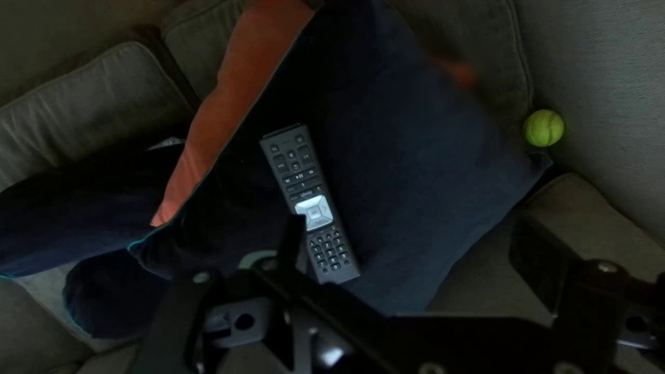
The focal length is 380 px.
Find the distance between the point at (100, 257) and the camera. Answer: 28.1 in
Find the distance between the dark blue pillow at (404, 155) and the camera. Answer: 16.7 in
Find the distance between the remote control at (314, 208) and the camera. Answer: 15.7 in
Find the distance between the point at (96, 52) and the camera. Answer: 26.1 in
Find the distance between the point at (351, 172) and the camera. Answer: 16.2 in
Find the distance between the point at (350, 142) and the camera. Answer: 15.9 in
